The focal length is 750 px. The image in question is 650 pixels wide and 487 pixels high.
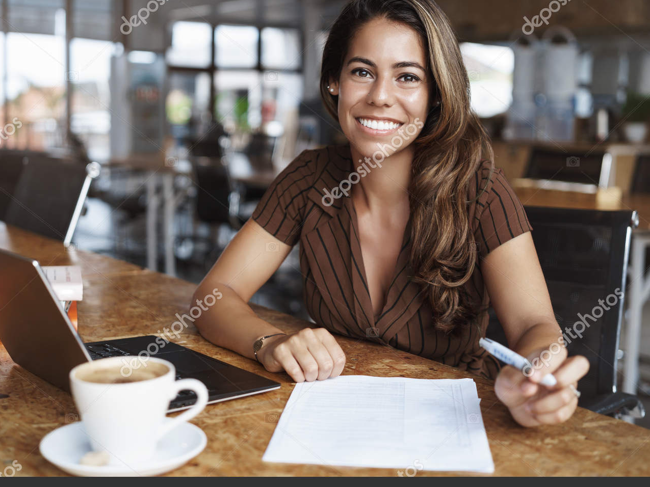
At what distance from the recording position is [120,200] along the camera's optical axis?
5516 millimetres

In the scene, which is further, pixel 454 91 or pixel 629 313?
pixel 629 313

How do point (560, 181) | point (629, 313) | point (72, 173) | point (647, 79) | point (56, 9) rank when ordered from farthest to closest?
point (56, 9)
point (647, 79)
point (560, 181)
point (629, 313)
point (72, 173)

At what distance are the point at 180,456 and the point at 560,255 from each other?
961mm

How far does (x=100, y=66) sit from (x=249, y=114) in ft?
8.30

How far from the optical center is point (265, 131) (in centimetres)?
981

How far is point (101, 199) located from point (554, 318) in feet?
17.0

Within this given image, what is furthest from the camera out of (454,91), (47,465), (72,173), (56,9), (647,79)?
(56,9)

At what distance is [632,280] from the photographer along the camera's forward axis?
2.88 metres

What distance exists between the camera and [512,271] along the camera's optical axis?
1.22 m

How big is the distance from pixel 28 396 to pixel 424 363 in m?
0.53

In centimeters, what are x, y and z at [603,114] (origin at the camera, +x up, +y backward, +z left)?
(104, -595, -223)

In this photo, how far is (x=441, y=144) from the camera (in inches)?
53.5

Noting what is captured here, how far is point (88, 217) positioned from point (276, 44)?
4.85 meters

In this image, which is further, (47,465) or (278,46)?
(278,46)

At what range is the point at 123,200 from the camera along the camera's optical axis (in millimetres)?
5402

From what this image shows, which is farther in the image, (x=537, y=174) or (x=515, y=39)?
(x=515, y=39)

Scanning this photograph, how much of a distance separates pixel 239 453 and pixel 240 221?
4.08 meters

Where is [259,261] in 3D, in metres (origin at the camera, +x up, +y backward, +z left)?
(-0.03, -1.41, 0.12)

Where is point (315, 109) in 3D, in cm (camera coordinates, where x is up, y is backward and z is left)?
(94, -521, 7)

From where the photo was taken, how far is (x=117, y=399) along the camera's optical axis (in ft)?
2.12

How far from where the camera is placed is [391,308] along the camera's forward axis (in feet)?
4.27

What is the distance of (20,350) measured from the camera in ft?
3.09
